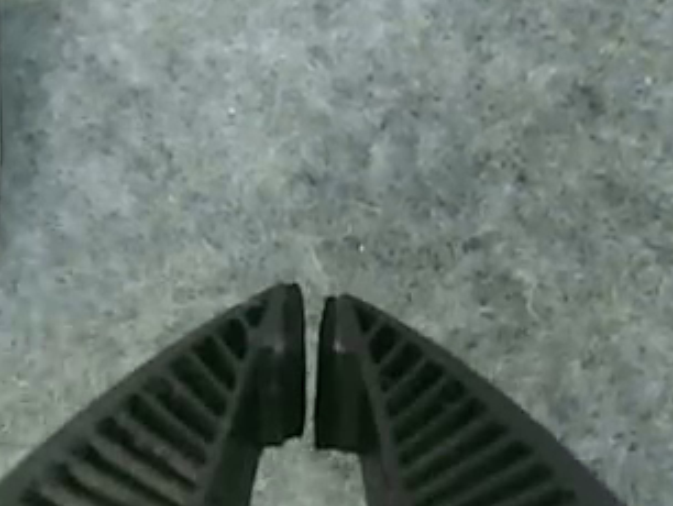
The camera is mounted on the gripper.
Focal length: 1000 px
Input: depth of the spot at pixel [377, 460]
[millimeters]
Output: About 107 millimeters.
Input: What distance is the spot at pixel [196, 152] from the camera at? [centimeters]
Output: The depth is 16.5 centimeters.
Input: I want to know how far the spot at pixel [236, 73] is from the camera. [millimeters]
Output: Close to 167 millimeters.
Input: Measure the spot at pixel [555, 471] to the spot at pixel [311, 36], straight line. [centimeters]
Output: Best guess: 9.3 centimeters.
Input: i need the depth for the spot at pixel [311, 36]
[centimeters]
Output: 16.8 centimeters.
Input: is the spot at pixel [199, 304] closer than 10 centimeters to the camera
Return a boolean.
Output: False
